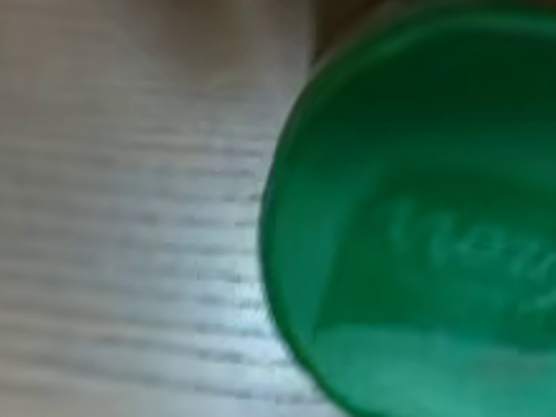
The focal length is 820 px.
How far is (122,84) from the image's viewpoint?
0.638 ft

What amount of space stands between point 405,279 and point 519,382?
23mm

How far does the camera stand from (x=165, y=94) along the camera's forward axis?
19.4 cm

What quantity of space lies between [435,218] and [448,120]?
0.045 ft

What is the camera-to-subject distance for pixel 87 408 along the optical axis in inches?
8.55

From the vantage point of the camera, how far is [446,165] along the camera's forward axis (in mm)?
109

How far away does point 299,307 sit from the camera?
116mm

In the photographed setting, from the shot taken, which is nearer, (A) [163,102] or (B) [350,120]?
(B) [350,120]

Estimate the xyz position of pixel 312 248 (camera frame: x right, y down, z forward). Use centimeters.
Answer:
(0.5, 0.6, 11.4)

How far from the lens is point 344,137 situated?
11.0cm

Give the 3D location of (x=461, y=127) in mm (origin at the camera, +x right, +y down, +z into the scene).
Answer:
(25, -11, 107)

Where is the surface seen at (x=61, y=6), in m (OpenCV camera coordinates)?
(-0.046, -0.044, 0.192)

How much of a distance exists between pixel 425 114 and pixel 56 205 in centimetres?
11.9

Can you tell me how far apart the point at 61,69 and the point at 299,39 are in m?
0.05

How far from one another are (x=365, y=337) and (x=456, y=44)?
4.2cm

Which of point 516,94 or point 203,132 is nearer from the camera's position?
point 516,94

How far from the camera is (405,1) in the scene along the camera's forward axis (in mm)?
182

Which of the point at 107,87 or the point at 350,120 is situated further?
the point at 107,87

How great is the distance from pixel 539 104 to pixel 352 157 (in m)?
0.03

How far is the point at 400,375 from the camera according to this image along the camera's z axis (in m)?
0.12

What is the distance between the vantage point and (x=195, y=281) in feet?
0.67
